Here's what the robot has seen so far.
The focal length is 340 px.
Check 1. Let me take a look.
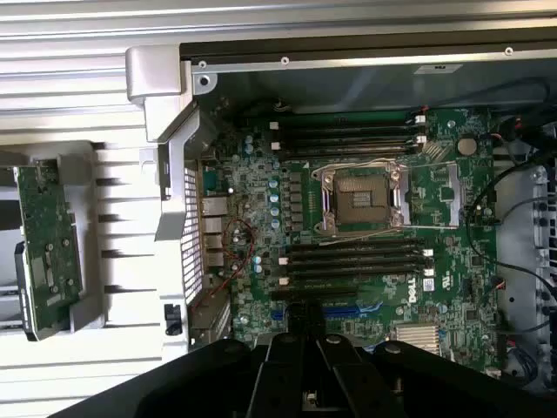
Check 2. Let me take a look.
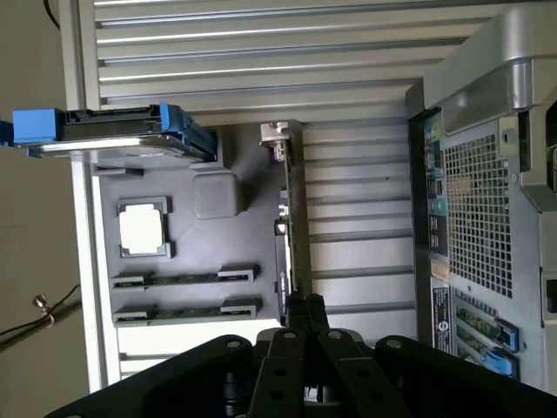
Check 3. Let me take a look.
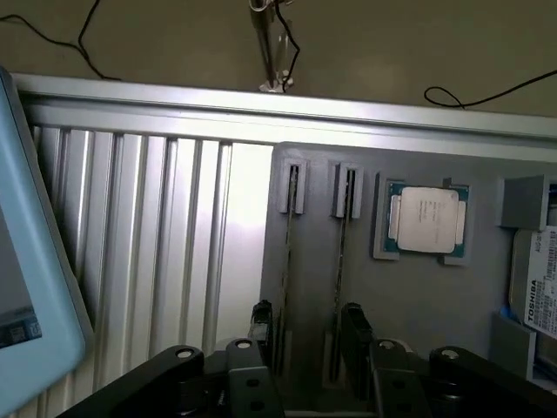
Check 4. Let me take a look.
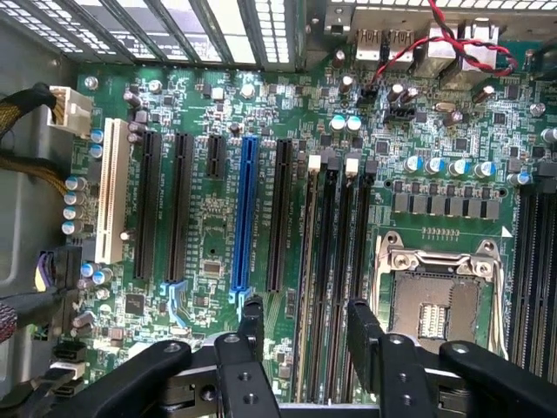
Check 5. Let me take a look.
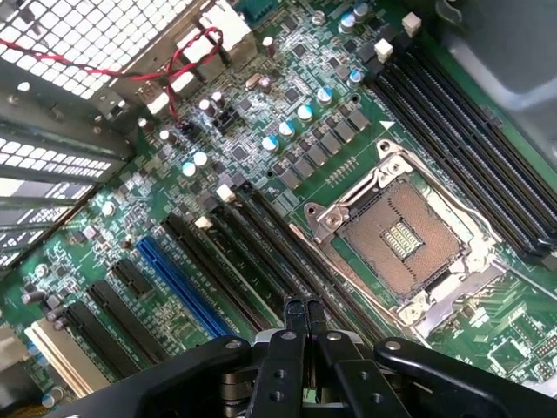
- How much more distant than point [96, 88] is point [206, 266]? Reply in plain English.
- Roughly 0.029 m farther from the camera.
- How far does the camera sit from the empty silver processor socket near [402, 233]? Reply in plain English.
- Looks like 0.199 m.
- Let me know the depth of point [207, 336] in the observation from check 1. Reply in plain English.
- 0.251 m or so.
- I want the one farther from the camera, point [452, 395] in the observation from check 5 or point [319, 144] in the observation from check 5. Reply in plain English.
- It would be point [319, 144] in the observation from check 5.
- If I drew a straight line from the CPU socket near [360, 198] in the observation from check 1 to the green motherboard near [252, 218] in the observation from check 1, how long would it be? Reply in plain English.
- Best guess: 0.114 m.
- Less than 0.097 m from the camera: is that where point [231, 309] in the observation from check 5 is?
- no
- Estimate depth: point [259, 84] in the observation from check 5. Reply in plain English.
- Looks like 0.192 m.
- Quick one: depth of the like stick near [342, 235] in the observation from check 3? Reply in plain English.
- Approximately 0.234 m.
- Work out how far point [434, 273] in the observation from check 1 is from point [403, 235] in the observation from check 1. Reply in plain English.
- Somewhere around 0.053 m.
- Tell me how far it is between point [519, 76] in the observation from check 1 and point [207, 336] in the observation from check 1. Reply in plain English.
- approx 0.307 m
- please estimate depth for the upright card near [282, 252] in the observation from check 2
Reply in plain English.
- Close to 0.285 m.
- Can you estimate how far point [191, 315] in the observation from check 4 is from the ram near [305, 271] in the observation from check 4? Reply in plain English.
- Best guess: 0.076 m.
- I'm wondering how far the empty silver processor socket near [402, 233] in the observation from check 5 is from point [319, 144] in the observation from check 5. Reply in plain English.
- Roughly 0.071 m.
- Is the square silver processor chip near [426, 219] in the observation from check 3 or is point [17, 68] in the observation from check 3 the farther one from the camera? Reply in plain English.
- Point [17, 68] in the observation from check 3, by depth.
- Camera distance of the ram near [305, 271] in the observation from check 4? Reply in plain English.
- That's 0.205 m.
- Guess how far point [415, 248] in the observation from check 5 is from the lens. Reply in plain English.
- About 0.197 m.
